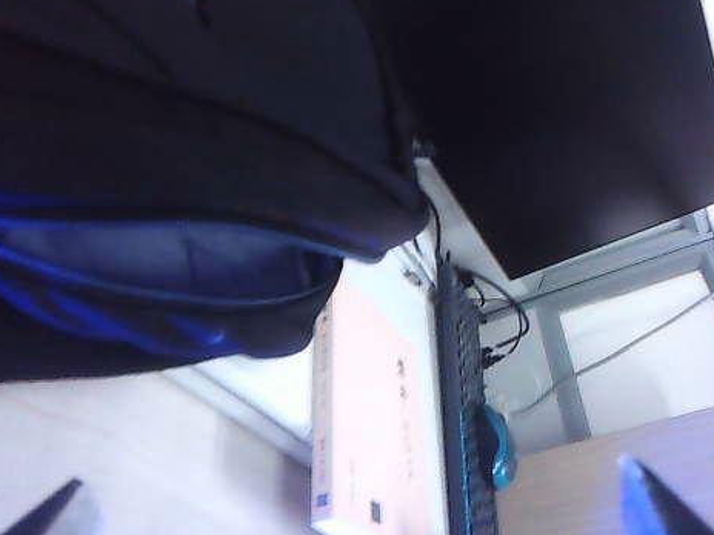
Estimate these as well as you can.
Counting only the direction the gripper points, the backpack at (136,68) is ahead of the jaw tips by 0.189 m.
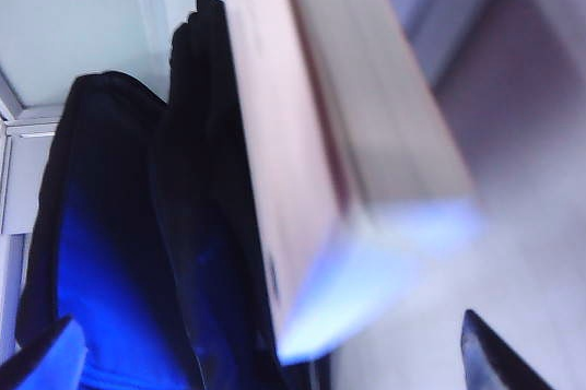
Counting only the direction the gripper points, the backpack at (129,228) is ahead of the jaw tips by 0.271 m.
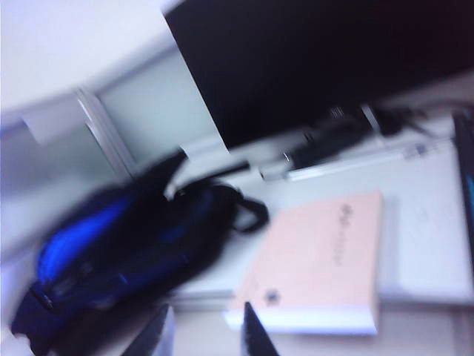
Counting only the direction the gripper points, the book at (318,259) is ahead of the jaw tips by 0.220 m.
